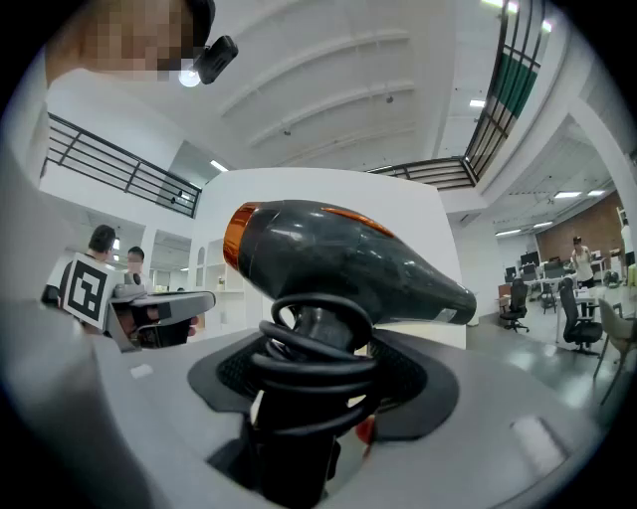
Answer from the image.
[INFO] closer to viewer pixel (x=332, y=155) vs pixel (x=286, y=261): Pixel (x=286, y=261).
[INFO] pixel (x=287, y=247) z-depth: 0.08 metres.
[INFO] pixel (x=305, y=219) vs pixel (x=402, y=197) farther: Pixel (x=402, y=197).
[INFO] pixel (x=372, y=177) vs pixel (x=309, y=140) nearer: Pixel (x=372, y=177).
